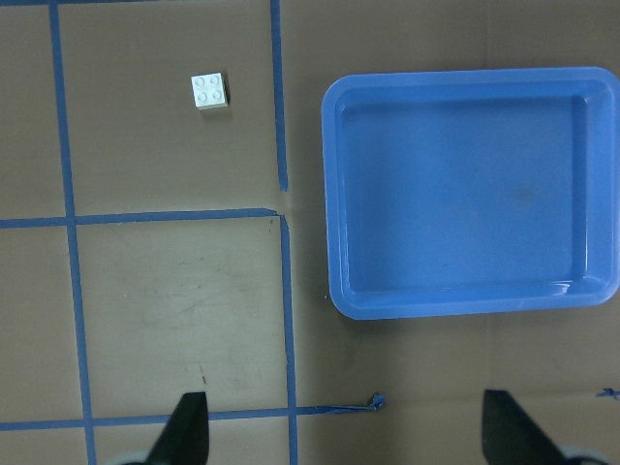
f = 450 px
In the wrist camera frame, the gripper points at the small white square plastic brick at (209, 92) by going up.
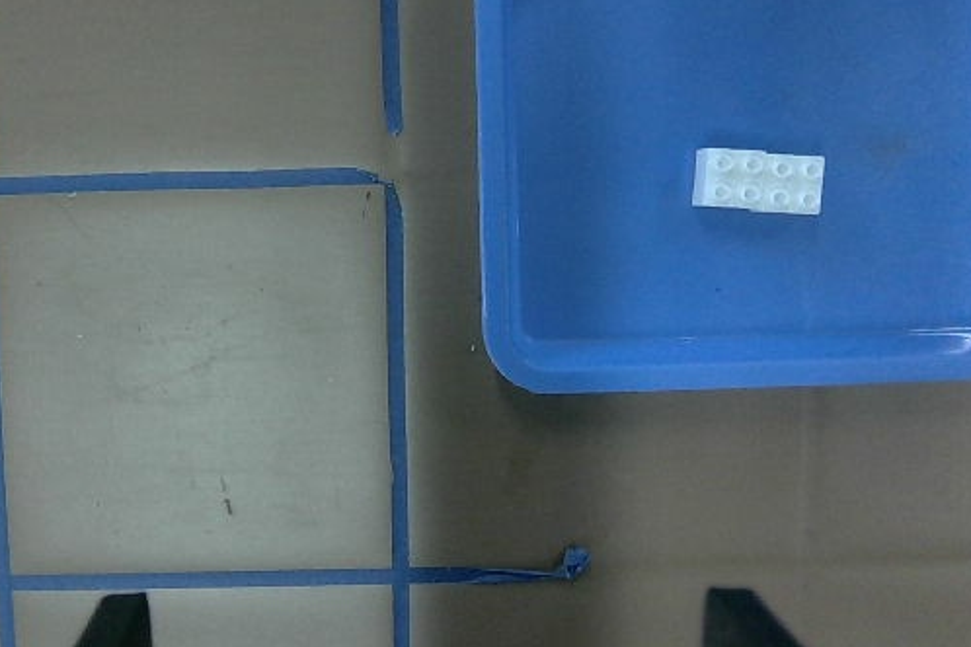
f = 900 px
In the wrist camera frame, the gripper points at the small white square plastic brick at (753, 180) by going up.
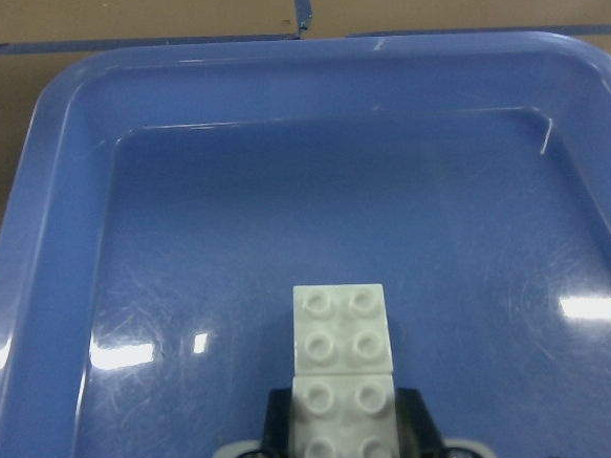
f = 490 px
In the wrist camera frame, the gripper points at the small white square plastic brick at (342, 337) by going up.
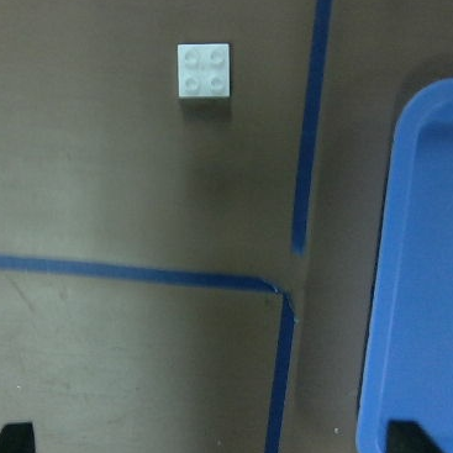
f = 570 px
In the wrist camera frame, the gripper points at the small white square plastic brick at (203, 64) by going up.
